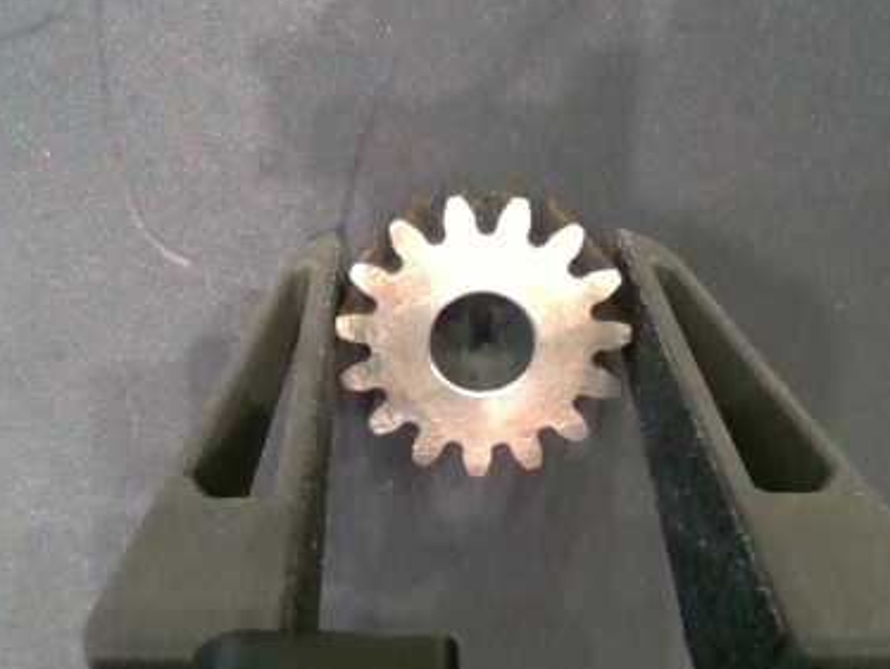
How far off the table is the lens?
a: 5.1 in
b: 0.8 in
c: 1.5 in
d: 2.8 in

a: 5.1 in

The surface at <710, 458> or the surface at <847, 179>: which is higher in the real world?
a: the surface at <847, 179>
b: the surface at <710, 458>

b: the surface at <710, 458>

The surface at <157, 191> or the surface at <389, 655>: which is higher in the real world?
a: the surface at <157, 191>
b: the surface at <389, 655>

b: the surface at <389, 655>

